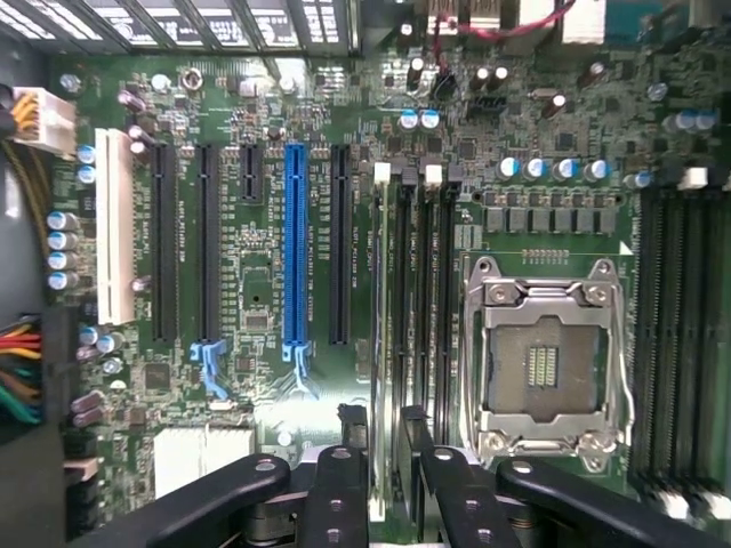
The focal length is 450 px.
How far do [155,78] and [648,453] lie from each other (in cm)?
29.1

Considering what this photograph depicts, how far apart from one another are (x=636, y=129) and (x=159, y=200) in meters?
0.221

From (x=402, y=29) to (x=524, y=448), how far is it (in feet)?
0.650

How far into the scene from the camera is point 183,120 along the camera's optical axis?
0.206 metres

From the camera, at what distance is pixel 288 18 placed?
0.174 m

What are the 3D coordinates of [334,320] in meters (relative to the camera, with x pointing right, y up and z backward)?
(-0.014, -0.019, -0.208)

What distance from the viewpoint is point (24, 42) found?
19.5 centimetres

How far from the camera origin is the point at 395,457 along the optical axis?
21.2 centimetres

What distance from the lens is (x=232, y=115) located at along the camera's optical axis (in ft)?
0.677

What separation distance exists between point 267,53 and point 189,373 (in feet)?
0.503

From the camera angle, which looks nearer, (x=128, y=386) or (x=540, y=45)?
(x=540, y=45)

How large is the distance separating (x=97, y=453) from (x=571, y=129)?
272mm

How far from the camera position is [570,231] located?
20.6 centimetres

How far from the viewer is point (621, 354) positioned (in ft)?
0.679

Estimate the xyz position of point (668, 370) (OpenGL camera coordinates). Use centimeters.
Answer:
(14.4, -4.3, -21.0)

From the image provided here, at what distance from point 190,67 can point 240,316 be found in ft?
0.385

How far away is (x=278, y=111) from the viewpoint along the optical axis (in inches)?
8.13

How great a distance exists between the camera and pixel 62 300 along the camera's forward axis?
0.687 ft

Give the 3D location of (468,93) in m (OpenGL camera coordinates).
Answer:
(0.048, 0.086, -0.206)
